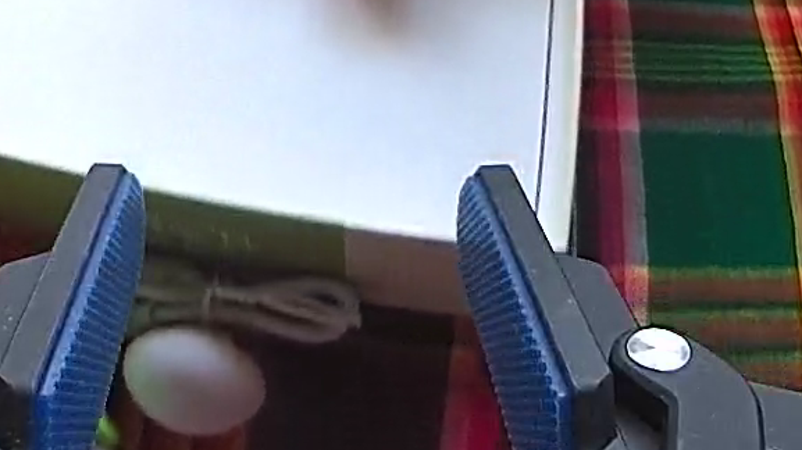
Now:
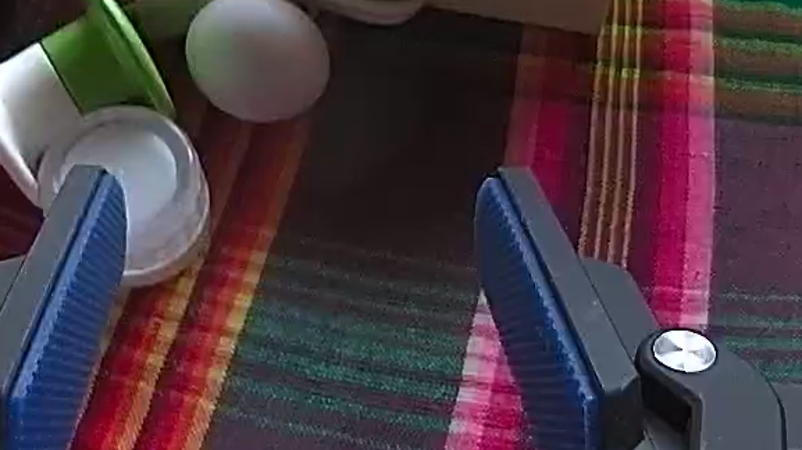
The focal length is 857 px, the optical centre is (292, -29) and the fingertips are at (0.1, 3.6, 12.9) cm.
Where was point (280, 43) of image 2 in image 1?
[214, 375]
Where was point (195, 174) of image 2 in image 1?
out of view
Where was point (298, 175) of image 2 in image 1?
out of view
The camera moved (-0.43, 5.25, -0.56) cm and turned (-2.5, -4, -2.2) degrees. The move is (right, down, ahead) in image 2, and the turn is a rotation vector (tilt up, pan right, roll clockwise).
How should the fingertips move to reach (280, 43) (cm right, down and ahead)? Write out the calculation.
Match in image 1: (214, 375)
Lens distortion: too large to triangulate
Depth ≈ 14.3 cm
Right of the camera = (x − centre x) × depth / focal length = (280 − 292) × 14.3 / 857 = -0.2 cm
Down from the camera = (y − centre y) × depth / focal length = (43 − (-29)) × 14.3 / 857 = 1.2 cm
From the fingertips = (right, down, depth) − fingertips = (-0.2, 1.2, 14.3) − (0.1, 3.6, 12.9) = (-0.3, -2.4, 1.4) cm
Is that point where the fingertips would close? no
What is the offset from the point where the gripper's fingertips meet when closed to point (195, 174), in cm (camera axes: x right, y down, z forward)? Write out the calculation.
Match in image 1: out of view, so can't triangulate
Depth ≈ 13.4 cm
Right of the camera = (x − centre x) × depth / focal length = (195 − 292) × 13.4 / 857 = -1.5 cm
Down from the camera = (y − centre y) × depth / focal length = (174 − (-29)) × 13.4 / 857 = 3.2 cm
From the fingertips = (right, down, depth) − fingertips = (-1.5, 3.2, 13.4) − (0.1, 3.6, 12.9) = (-1.6, -0.4, 0.5) cm
Is that point where the fingertips would close? maybe
